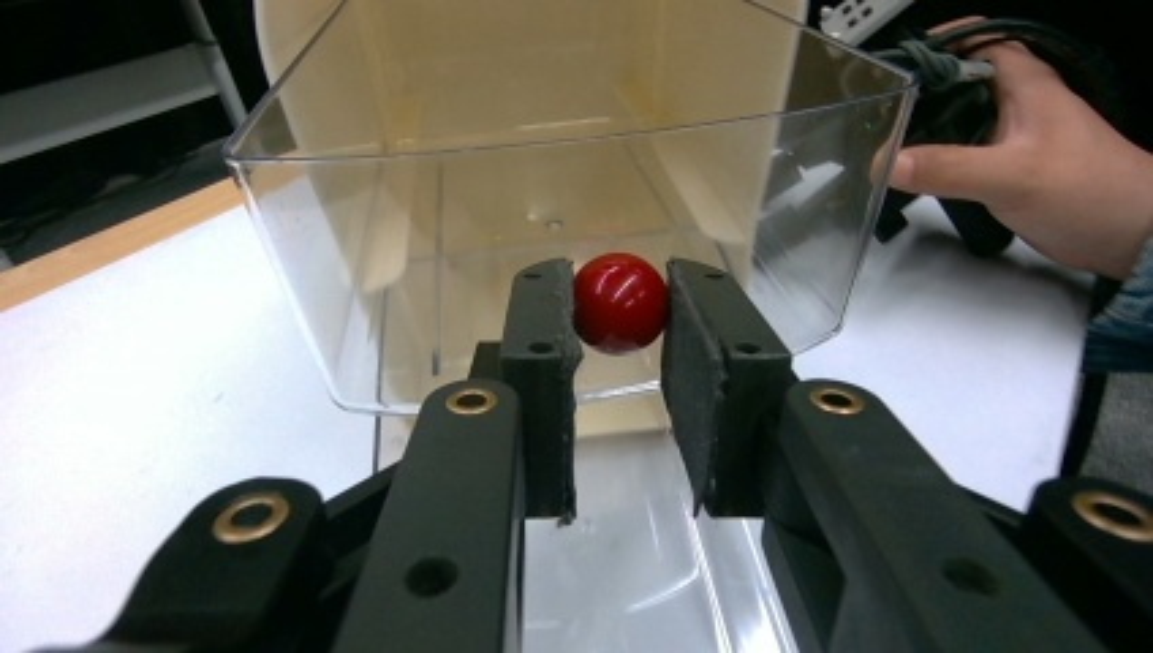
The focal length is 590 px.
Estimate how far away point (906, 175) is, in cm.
27.4
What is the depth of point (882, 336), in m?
0.301
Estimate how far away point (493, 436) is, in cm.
6.9
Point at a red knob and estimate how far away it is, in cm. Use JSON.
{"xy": [621, 300], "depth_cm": 10.8}
